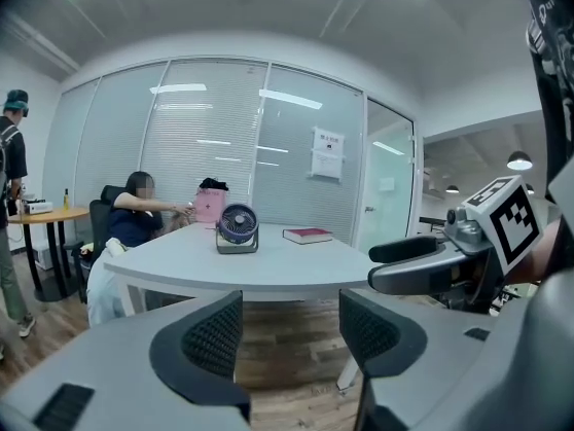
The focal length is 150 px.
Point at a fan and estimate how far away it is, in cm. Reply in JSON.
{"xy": [238, 222], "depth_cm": 58.9}
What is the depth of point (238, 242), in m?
0.585
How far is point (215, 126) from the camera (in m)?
1.203
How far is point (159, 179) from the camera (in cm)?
115.0
